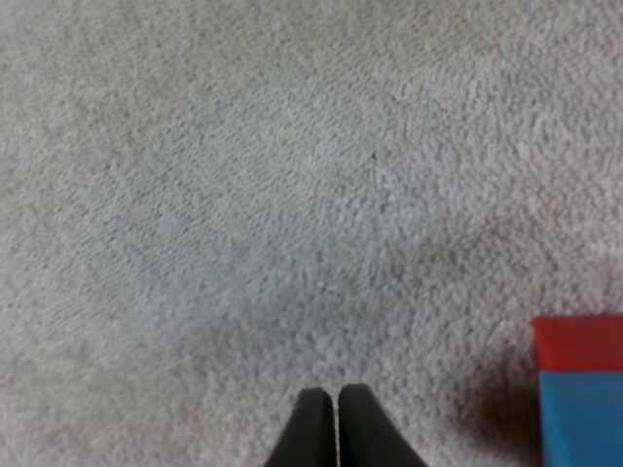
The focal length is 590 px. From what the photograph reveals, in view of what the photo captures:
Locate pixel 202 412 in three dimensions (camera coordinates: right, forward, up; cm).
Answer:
(-3.4, 16.6, -4.7)

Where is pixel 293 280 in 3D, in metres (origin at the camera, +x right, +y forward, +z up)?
(-0.008, 0.155, -0.010)

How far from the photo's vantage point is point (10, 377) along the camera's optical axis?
0.18 m

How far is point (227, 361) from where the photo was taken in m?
0.16

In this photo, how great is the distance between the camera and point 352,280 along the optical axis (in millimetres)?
151

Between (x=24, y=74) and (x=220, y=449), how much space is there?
121mm

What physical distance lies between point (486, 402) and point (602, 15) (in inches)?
3.64

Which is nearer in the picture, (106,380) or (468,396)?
(468,396)

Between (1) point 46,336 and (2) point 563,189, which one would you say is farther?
(1) point 46,336

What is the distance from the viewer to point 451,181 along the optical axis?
142 mm

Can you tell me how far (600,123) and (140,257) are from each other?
0.400 ft

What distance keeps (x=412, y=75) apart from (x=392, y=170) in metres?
0.02

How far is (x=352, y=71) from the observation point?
0.15 metres

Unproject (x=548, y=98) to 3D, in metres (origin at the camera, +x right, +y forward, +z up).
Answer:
(0.051, 0.135, 0.033)

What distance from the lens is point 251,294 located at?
6.25 inches

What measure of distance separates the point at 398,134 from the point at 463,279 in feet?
0.13

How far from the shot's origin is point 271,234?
0.512 ft

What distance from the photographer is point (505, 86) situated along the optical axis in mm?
137

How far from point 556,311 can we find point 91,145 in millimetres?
131

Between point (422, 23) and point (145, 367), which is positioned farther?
point (145, 367)

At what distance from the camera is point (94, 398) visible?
0.17m

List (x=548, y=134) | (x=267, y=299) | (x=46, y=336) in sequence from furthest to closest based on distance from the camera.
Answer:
(x=46, y=336) → (x=267, y=299) → (x=548, y=134)

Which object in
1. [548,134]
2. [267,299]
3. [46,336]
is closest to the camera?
[548,134]
